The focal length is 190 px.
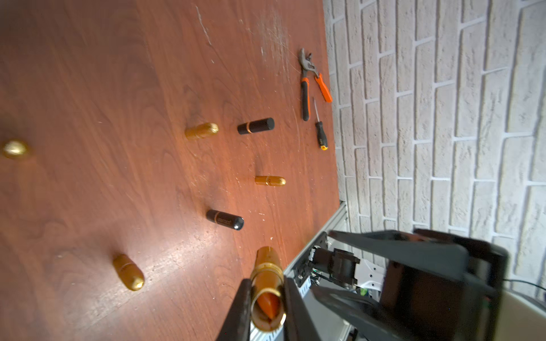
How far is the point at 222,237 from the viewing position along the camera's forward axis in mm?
360

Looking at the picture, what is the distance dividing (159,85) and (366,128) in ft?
2.13

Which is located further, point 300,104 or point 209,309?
point 300,104

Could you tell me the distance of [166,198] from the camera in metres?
0.28

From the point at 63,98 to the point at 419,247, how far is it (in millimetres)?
355

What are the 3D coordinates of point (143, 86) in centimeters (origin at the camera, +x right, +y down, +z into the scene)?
(-16.9, -11.2, 25.8)

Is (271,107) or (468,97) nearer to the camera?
(271,107)

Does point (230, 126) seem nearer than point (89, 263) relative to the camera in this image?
No

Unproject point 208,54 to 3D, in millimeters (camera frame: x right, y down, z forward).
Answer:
(-104, -192, 326)

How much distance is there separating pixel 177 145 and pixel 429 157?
699 mm

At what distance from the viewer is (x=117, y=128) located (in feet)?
0.78

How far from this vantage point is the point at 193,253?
1.047 ft

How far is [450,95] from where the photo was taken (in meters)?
0.52

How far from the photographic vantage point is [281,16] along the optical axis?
459 millimetres

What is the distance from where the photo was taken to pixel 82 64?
214 mm

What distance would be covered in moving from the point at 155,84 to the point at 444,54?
692 mm

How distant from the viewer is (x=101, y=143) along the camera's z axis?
8.99 inches

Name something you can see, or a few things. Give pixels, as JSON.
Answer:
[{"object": "gold lipstick", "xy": [267, 263]}]
